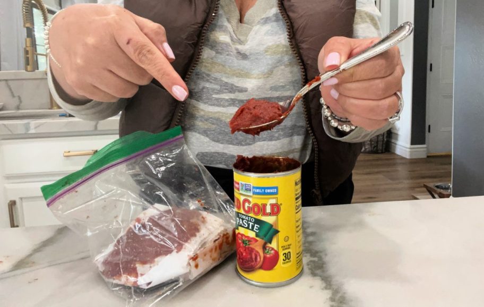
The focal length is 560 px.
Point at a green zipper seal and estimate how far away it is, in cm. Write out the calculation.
Location: (110, 158)
Opposite edges: (42, 193), (178, 126)
Size in pixels = sqrt((178 - 42)^2 + (193 - 126)^2) = 152 px
Real size ≈ 12.3 cm
Depth = focal length * real size / size in pixels = 560 * 12.3 / 152 = 45.3 cm
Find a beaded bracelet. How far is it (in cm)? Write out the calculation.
Location: (46, 39)
Opposite edges: (52, 16), (59, 67)
Size in pixels = sqrt((59 - 52)^2 + (67 - 16)^2) = 51 px
Real size ≈ 4.3 cm
Depth = focal length * real size / size in pixels = 560 * 4.3 / 51 = 47.2 cm
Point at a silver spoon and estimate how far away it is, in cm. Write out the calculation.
Location: (328, 75)
Opposite edges: (245, 132), (411, 24)
Size in pixels = sqrt((411 - 245)^2 + (132 - 24)^2) = 198 px
Real size ≈ 15.6 cm
Depth = focal length * real size / size in pixels = 560 * 15.6 / 198 = 44.1 cm
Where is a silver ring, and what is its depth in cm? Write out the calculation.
Location: (399, 110)
Opposite edges: (394, 123), (401, 93)
Size in pixels = sqrt((401 - 394)^2 + (123 - 93)^2) = 31 px
Real size ≈ 2.8 cm
Depth = focal length * real size / size in pixels = 560 * 2.8 / 31 = 50.6 cm
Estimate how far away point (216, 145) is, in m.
0.605
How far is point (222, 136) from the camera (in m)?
0.604
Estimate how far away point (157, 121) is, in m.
0.591
